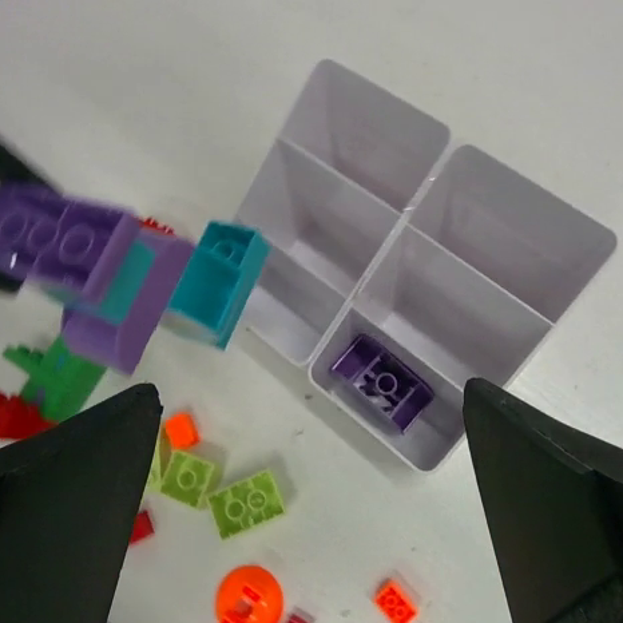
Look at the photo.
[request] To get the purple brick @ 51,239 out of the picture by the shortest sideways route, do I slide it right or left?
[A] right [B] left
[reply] [B] left
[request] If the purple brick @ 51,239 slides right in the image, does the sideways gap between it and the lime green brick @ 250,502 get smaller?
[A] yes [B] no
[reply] [A] yes
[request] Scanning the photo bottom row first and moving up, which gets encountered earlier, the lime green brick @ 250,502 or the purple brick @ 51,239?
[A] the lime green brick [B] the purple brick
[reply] [A] the lime green brick
